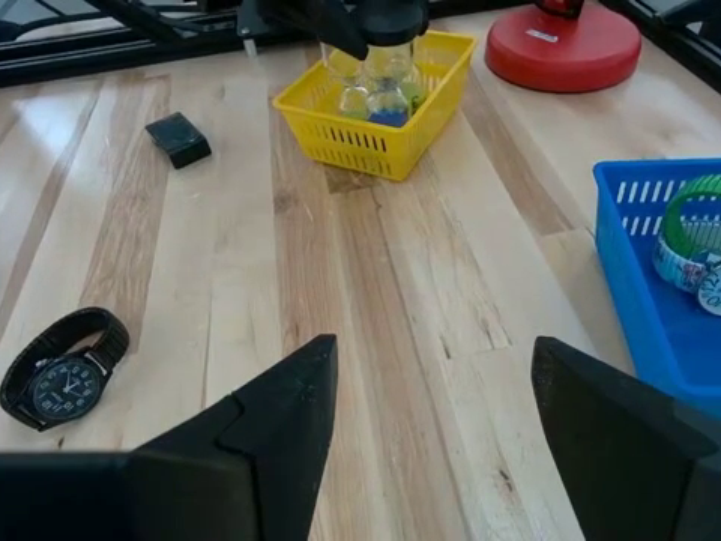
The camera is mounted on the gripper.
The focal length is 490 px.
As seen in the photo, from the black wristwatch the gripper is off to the right.
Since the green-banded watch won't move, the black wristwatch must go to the right in the image to meet it.
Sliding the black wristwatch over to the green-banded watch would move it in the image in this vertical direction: up.
